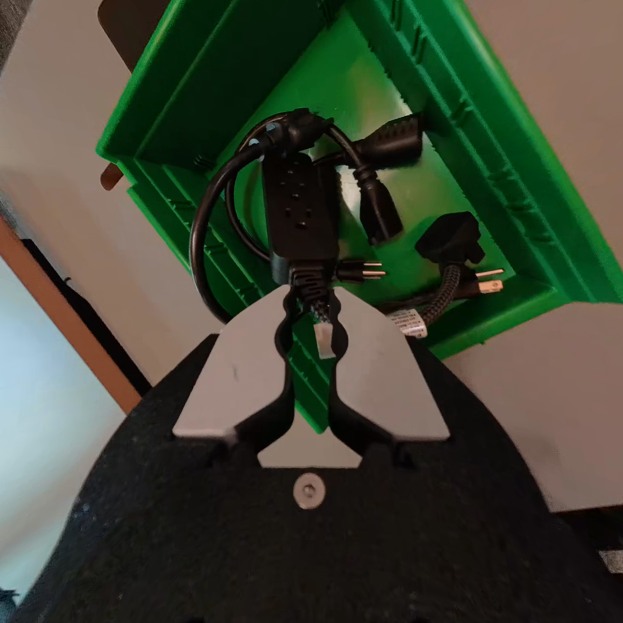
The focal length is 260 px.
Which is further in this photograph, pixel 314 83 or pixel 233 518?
pixel 314 83

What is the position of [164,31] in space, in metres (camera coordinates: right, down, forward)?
(-0.087, -0.166, 0.155)

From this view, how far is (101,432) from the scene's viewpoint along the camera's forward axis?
41.2 centimetres

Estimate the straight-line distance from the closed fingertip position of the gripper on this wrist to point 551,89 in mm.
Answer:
235

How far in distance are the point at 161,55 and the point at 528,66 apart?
0.253 metres

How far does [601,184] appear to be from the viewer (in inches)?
7.80

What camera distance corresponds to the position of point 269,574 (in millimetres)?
40

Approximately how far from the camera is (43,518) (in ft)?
1.938

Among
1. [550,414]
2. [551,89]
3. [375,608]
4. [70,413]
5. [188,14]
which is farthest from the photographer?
[70,413]

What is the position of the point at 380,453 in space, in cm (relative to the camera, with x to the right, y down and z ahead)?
(1.5, 3.2, 5.8)

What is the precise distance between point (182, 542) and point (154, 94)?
0.249 meters

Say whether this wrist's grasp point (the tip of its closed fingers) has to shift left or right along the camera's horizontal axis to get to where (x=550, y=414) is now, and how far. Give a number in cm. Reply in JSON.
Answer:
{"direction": "right", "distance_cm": 23.8}

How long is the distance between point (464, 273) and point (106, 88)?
1.350 feet

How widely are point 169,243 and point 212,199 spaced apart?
6.6cm

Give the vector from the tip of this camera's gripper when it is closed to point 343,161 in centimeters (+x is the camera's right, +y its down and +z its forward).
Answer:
(2.9, -12.3, 9.0)

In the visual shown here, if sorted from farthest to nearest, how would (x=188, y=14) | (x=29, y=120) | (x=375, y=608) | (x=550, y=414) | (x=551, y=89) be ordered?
1. (x=29, y=120)
2. (x=550, y=414)
3. (x=551, y=89)
4. (x=188, y=14)
5. (x=375, y=608)

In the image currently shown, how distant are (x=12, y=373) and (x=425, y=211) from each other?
652 millimetres

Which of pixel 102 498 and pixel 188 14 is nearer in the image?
pixel 102 498

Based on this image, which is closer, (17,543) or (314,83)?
(314,83)

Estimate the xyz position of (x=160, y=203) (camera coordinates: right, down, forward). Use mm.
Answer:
(-121, -87, 211)

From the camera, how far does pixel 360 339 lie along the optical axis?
9.2 centimetres

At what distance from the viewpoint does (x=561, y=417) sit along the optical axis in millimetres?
258

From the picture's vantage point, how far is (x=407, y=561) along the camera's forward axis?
41 mm

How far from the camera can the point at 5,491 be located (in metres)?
0.603

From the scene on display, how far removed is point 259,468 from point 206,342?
5.0cm

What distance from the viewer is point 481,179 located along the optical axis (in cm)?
18.3

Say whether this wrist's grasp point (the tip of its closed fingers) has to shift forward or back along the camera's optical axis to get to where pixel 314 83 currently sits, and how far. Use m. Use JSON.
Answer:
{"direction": "forward", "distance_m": 0.083}
